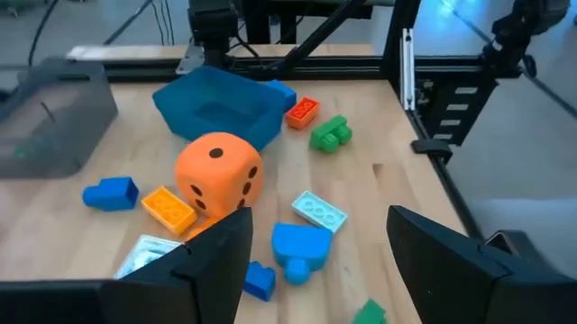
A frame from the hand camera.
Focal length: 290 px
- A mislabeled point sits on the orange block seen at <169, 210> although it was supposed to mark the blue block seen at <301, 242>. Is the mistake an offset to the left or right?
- left
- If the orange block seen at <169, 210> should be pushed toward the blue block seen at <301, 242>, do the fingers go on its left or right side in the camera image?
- left
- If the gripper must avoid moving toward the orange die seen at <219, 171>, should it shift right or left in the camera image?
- right
